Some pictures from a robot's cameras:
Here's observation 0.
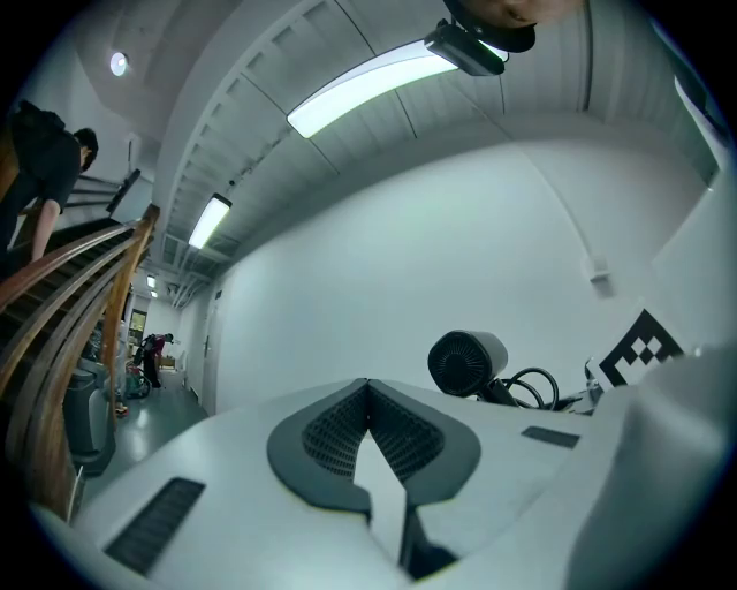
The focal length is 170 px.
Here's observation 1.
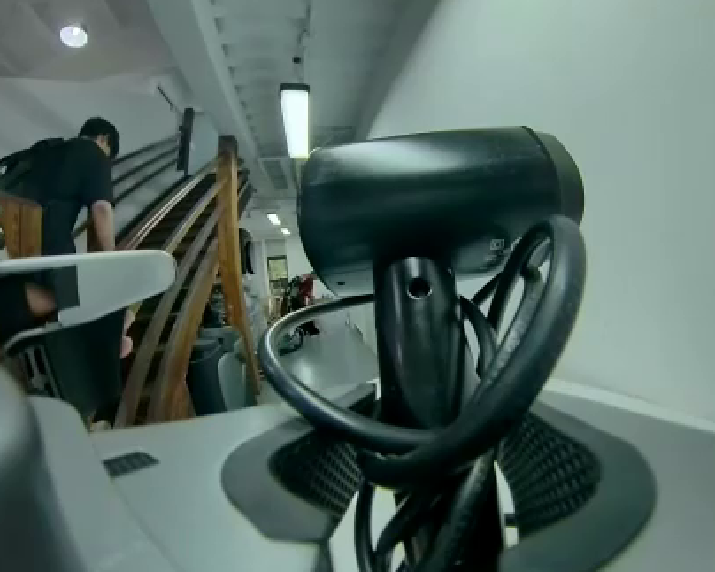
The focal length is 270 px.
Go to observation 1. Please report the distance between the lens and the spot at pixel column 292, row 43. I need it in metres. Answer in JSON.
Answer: {"answer_m": 1.51}
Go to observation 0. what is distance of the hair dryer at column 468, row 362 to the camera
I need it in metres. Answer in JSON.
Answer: {"answer_m": 0.15}
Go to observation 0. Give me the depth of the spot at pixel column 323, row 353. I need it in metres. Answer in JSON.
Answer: {"answer_m": 0.91}
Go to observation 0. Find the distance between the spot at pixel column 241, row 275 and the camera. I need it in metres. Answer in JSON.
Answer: {"answer_m": 1.92}
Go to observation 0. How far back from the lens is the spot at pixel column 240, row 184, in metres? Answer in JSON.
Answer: {"answer_m": 1.43}
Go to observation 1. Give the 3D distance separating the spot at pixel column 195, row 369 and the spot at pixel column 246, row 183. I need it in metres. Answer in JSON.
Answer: {"answer_m": 2.88}
